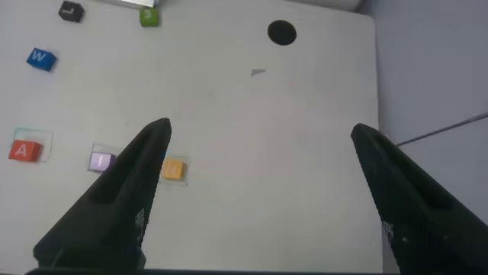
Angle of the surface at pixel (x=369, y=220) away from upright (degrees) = 90
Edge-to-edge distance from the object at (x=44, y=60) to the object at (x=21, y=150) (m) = 0.12
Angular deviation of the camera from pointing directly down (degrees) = 16
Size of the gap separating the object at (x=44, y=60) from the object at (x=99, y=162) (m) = 0.17
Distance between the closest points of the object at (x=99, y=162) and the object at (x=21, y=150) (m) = 0.08
